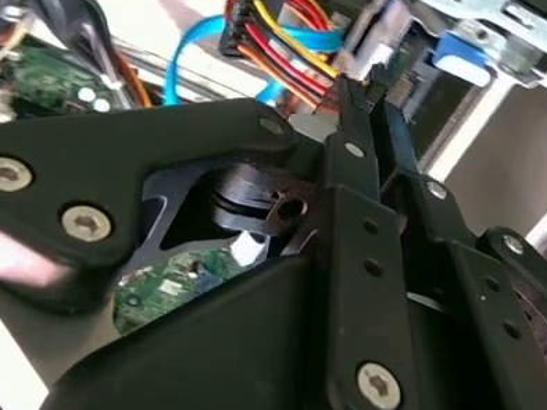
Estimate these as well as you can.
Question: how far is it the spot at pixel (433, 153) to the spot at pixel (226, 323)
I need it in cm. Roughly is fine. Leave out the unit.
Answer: 13

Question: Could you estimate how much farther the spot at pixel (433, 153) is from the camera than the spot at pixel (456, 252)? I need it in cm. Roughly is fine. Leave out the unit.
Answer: 9

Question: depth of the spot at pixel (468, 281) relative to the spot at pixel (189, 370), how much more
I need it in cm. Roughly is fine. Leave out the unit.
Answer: 2

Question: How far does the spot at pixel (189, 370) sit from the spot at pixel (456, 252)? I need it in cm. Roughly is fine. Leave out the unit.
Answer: 5

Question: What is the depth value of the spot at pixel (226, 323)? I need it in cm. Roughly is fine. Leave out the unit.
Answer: 7

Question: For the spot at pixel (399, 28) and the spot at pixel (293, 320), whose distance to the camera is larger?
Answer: spot at pixel (399, 28)

